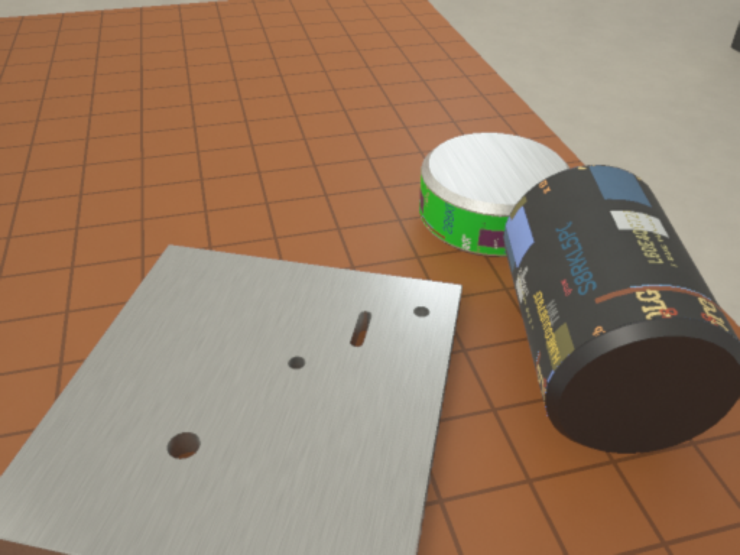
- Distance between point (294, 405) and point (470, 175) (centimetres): 16.9
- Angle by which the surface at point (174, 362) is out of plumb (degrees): 90
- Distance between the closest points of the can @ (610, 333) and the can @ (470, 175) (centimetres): 1.8
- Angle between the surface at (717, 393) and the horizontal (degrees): 90
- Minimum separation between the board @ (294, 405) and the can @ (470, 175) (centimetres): 3.9
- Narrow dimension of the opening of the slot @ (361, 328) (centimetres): 0.6
